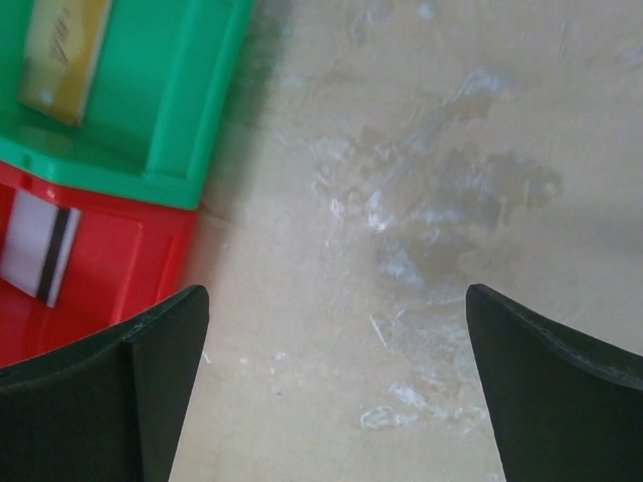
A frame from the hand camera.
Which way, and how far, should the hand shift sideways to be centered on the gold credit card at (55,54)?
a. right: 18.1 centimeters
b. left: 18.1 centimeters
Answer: b
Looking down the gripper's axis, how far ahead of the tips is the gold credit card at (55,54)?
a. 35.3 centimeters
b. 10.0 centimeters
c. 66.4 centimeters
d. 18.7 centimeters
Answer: d
